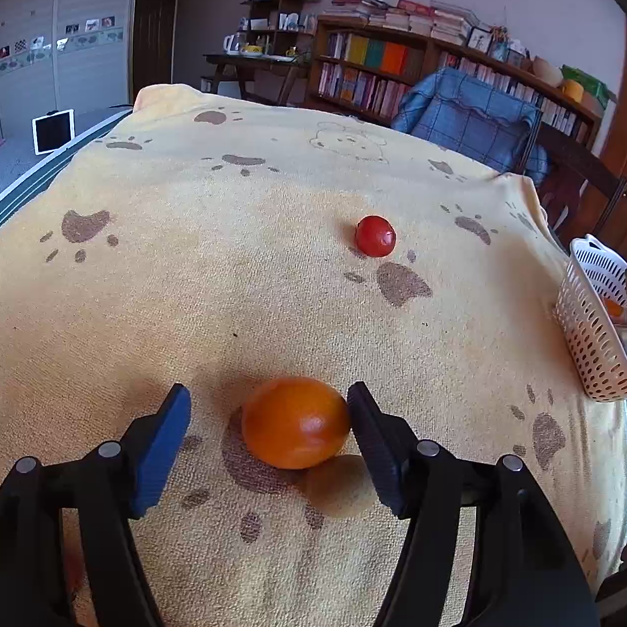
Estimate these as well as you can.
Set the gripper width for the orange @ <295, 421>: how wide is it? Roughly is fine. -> 4 centimetres
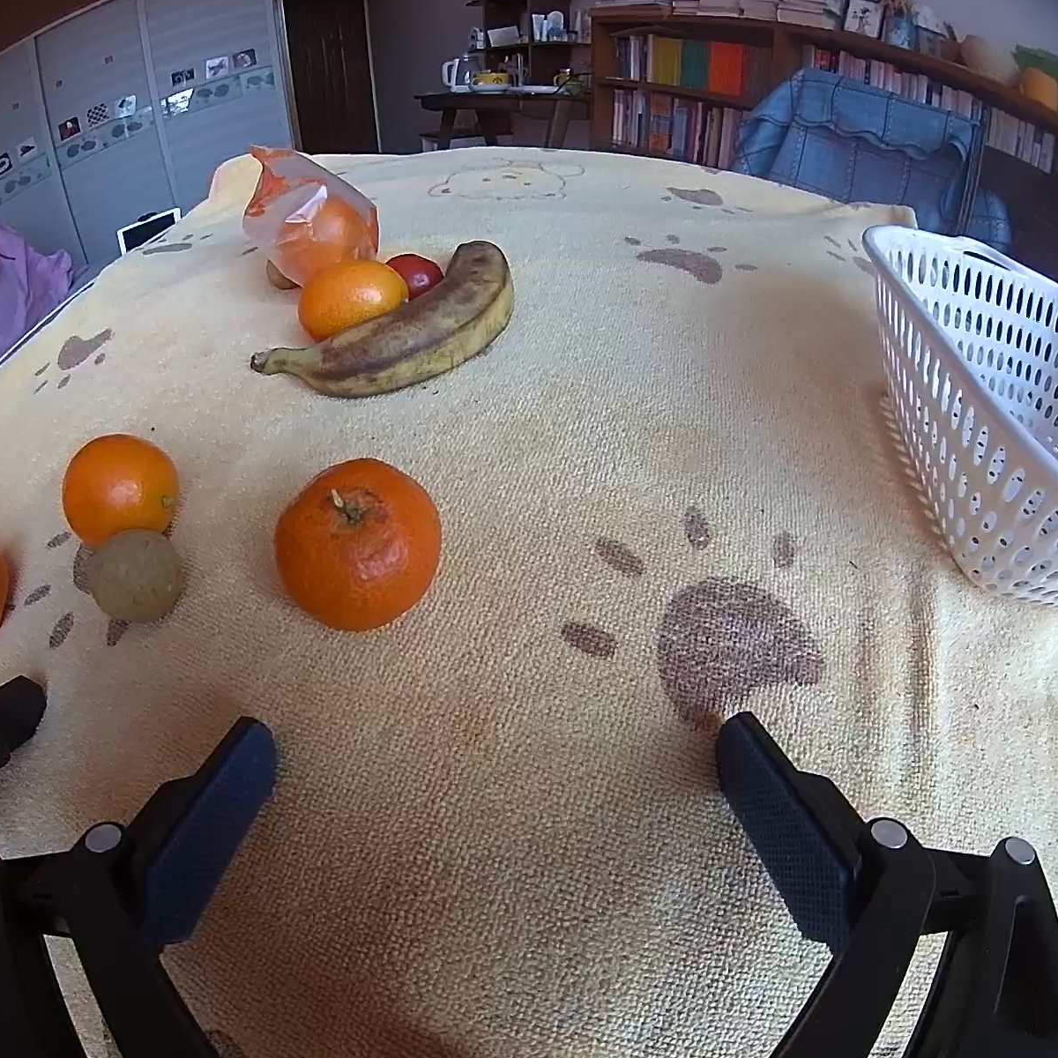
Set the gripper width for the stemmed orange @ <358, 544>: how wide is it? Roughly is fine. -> 4 centimetres
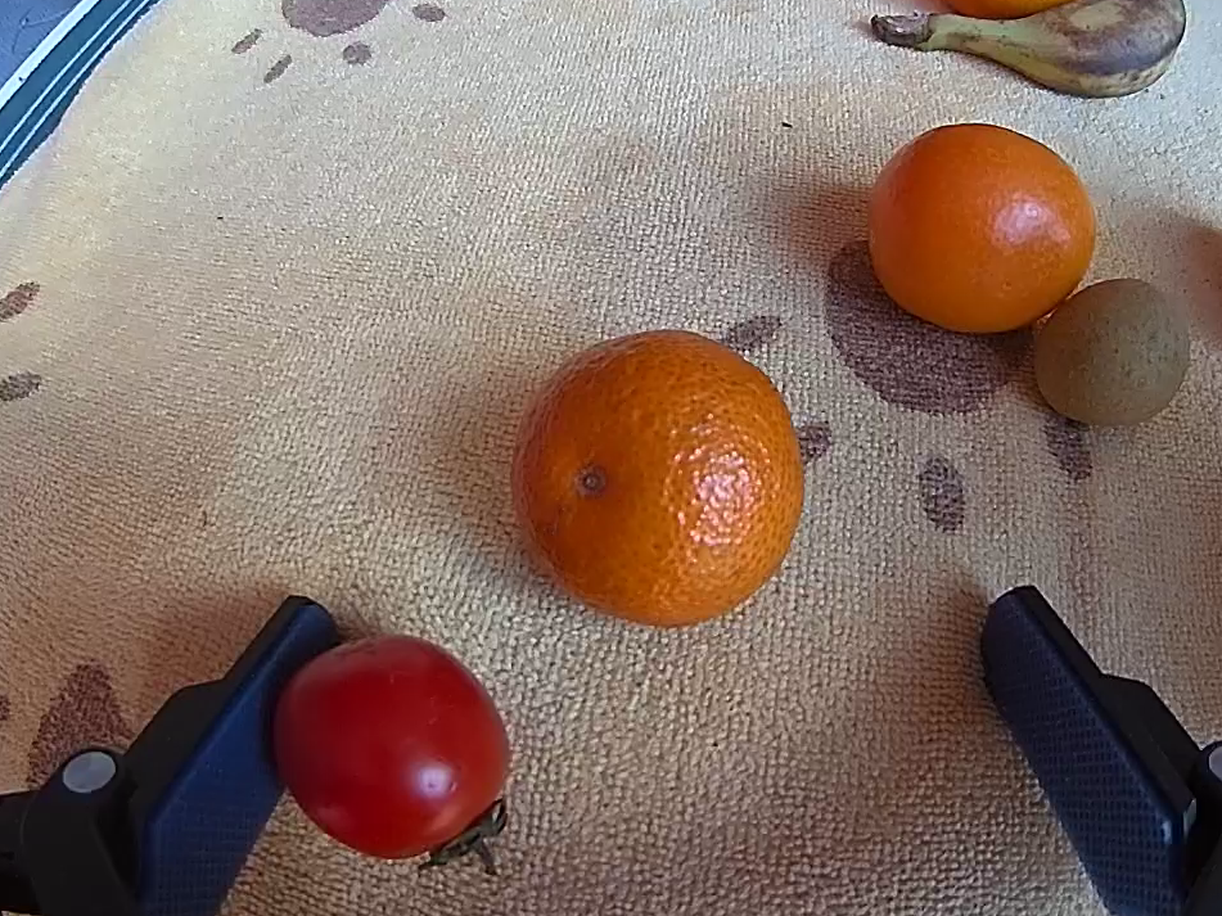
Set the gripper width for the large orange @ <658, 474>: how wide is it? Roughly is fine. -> 4 centimetres
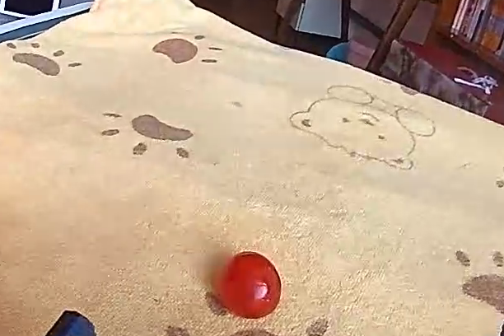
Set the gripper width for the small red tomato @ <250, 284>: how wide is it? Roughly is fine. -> 3 centimetres
